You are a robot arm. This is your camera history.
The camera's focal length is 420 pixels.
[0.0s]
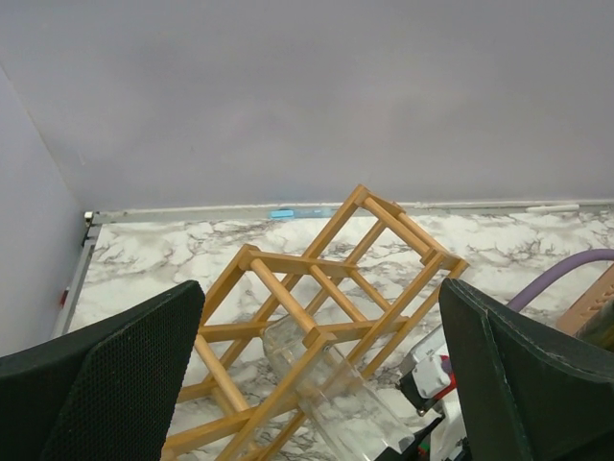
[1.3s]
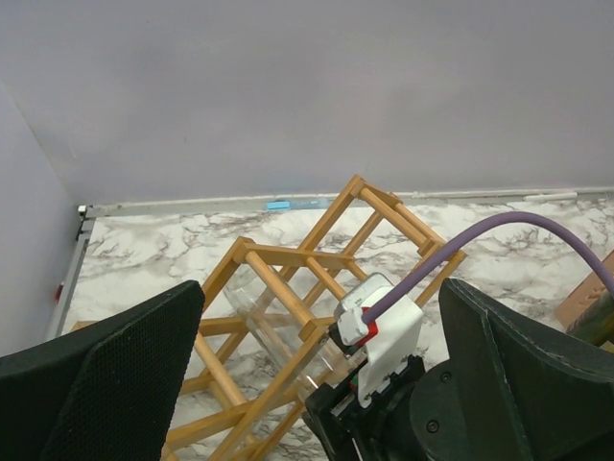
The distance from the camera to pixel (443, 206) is 78.4 cm.
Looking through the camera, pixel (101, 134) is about 65.8 cm away.
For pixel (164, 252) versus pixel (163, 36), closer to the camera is pixel (163, 36).
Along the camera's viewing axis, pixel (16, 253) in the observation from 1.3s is 59.2 cm out.
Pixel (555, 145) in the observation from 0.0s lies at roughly 73.2 cm from the camera.
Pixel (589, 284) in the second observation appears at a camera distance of 55.7 cm.
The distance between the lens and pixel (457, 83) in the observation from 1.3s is 63.2 cm.
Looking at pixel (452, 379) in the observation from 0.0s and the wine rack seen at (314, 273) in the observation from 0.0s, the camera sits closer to pixel (452, 379) in the observation from 0.0s.
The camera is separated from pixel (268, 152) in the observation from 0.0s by 70.3 cm.
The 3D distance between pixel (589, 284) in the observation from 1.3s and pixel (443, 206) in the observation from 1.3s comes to 29.4 cm.
